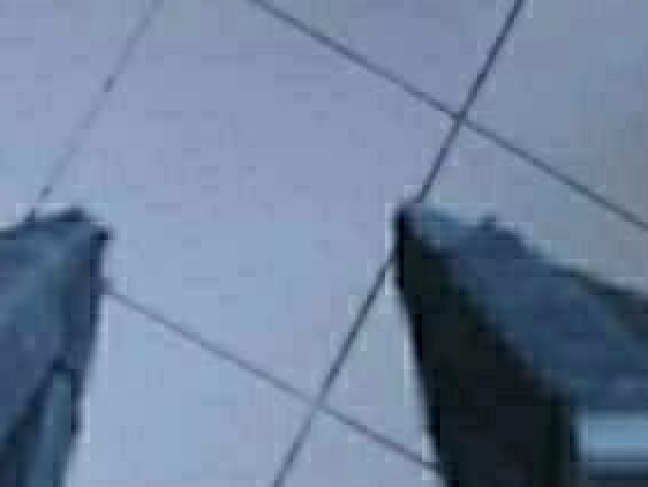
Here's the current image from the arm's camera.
1. i need the depth for the spot at pixel (144, 227)
1.28 meters
2. From this vantage point, how far off is the spot at pixel (328, 349)?
1.31 meters
3. Depth reading at the spot at pixel (303, 358)?
1.30 meters
